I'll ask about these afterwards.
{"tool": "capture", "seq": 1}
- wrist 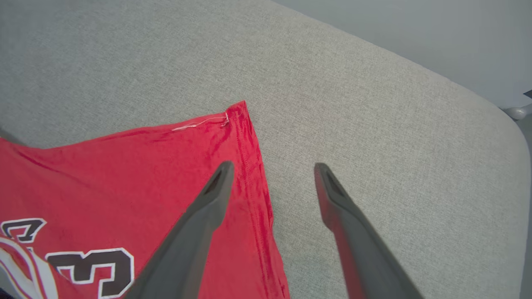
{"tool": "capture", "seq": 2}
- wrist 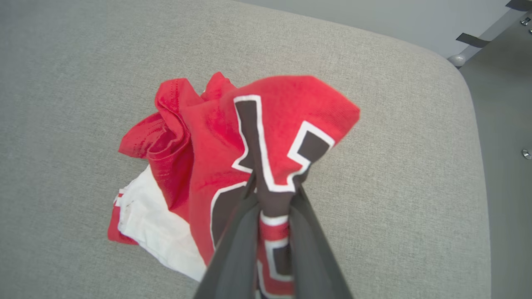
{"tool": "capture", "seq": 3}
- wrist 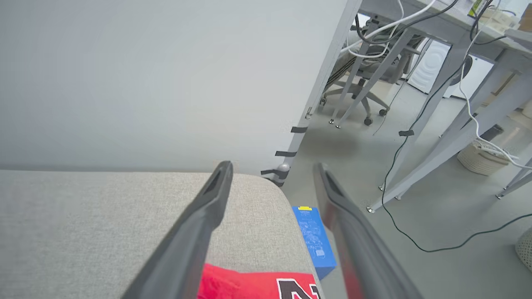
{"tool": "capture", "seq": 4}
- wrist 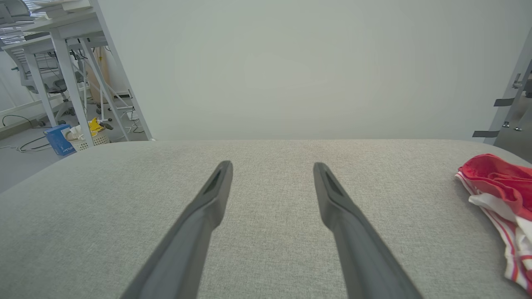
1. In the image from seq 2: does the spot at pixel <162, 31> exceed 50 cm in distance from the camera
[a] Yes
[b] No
[b]
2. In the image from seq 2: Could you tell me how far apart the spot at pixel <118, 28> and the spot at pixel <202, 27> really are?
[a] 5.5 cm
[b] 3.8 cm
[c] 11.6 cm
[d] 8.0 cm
[c]
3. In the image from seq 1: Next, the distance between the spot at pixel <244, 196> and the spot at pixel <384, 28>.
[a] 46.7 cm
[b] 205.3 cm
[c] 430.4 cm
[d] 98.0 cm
[a]
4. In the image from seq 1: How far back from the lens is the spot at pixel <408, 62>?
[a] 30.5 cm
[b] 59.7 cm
[a]
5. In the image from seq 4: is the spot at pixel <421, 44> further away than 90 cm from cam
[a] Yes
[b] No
[b]
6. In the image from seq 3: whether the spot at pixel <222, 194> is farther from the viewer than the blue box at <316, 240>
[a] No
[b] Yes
[a]
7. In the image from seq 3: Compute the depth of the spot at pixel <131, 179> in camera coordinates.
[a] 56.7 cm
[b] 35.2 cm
[b]
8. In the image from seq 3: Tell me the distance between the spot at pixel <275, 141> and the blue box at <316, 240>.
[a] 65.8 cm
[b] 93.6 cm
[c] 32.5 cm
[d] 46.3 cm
[c]
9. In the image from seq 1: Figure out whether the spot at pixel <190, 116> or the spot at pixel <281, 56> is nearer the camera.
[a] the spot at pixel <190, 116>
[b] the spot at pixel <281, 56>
[a]
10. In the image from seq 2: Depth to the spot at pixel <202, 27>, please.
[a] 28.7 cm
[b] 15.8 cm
[a]
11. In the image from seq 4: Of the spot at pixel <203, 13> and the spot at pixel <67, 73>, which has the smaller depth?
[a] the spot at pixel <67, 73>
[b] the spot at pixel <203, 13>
[b]
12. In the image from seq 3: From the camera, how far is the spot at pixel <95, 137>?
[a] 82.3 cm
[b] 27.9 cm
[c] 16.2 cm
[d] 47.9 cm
[d]
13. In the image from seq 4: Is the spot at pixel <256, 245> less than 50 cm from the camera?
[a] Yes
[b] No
[a]
